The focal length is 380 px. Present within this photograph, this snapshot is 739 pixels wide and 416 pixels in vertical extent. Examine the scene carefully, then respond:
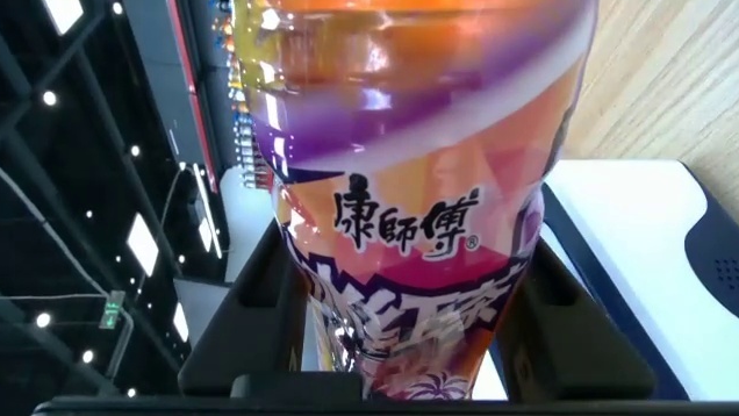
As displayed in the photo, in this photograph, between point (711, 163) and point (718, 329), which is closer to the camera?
point (718, 329)

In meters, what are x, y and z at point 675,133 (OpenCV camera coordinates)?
(0.138, -0.034, 0.171)

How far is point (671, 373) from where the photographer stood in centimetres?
9.8

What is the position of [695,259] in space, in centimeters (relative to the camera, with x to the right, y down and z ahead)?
(10.0, 1.6, 11.7)

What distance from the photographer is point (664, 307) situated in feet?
0.35

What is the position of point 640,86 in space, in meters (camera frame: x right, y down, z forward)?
(0.135, -0.061, 0.190)

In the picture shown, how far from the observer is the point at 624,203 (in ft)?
0.42

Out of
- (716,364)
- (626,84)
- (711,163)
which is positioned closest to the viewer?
(716,364)

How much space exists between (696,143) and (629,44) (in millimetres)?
66

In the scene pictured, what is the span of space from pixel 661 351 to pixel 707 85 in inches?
4.88

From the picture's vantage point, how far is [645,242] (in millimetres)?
119

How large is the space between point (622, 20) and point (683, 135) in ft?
0.25

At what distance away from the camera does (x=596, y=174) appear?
0.14m

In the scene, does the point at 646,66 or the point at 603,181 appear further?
the point at 646,66

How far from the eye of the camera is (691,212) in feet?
0.43

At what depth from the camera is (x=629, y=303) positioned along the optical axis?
10.7 centimetres

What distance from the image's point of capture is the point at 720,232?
126 mm

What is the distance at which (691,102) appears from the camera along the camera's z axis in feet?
0.54

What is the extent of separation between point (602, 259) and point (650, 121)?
0.361 feet

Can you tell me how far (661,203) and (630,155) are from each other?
0.08 metres

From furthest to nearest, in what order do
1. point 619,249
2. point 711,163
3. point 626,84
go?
point 626,84
point 711,163
point 619,249

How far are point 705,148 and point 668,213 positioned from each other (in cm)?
5.6

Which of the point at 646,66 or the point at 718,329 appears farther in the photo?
the point at 646,66
